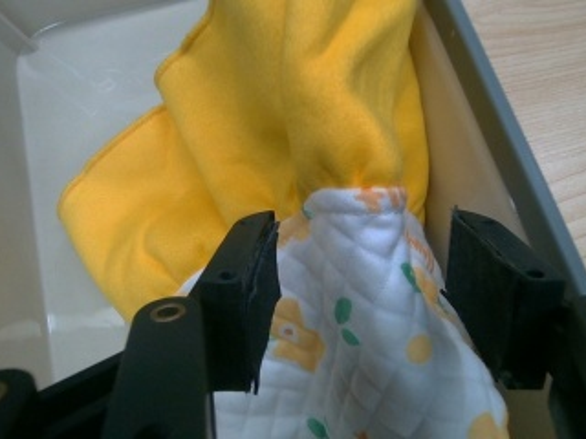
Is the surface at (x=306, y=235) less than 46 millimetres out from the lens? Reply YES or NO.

NO

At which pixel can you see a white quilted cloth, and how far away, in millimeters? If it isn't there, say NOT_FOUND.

(x=365, y=348), 83 millimetres

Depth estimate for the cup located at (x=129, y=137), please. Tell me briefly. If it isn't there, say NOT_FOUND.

NOT_FOUND

